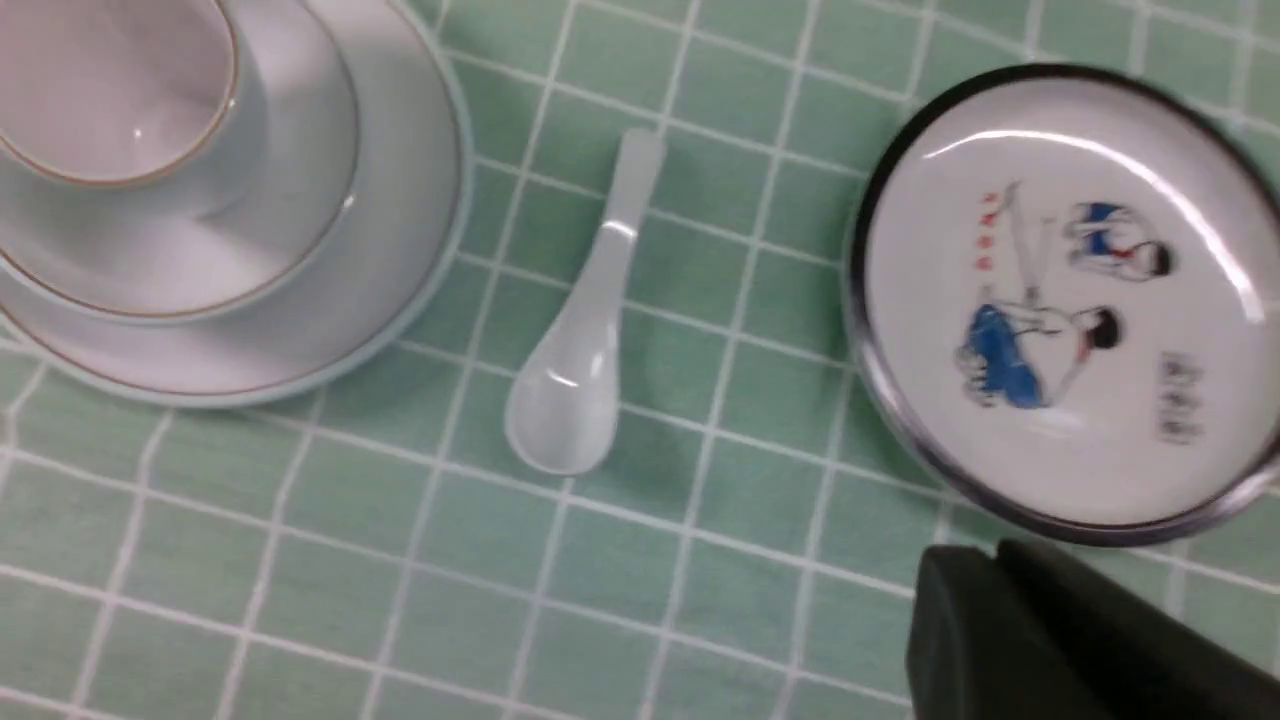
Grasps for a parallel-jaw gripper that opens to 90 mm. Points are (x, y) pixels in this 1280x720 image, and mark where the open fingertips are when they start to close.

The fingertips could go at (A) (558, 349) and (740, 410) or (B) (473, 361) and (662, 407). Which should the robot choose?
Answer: B

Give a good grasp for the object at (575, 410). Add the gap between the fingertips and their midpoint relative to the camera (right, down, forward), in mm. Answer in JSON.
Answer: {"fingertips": [[486, 368], [645, 381]], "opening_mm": 60, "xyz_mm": [-34, -1, 342]}

